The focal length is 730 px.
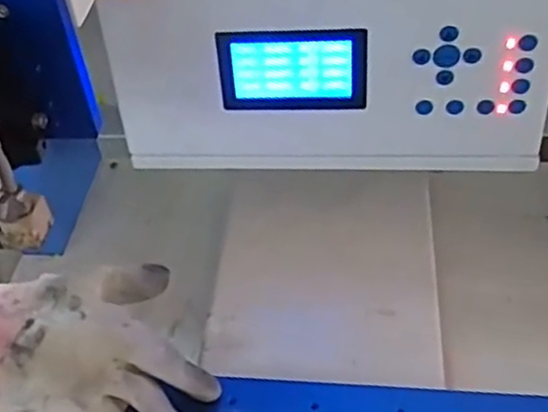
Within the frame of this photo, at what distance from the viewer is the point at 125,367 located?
1.278 ft

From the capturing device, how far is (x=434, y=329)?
45.0 centimetres

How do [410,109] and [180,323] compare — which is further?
[180,323]

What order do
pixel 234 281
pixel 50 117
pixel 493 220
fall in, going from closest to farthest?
pixel 50 117
pixel 234 281
pixel 493 220

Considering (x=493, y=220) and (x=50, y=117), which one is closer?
(x=50, y=117)

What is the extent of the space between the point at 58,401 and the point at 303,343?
0.495ft

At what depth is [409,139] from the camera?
456 mm

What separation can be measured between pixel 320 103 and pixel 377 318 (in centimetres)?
13.7

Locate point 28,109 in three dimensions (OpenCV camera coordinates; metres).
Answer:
(-0.118, -0.046, 0.345)

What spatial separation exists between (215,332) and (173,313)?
6.0 centimetres

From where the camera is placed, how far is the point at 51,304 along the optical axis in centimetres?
39.9

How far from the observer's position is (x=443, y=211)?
53.8 cm

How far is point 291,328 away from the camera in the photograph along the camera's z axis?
1.502 ft

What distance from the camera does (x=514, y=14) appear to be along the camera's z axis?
0.400 m

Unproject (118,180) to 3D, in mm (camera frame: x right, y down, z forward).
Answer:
(-131, -22, 610)

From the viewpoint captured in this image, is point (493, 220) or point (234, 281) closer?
point (234, 281)

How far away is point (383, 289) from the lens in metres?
0.473

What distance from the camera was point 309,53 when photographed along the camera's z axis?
1.409 feet

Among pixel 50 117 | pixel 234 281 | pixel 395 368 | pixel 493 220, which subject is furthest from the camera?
pixel 493 220

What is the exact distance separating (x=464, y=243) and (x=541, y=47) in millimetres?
160

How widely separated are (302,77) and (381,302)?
14.9 centimetres

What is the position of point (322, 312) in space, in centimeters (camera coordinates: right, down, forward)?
(3.0, 6.7, 46.5)

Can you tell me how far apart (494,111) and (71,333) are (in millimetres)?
274
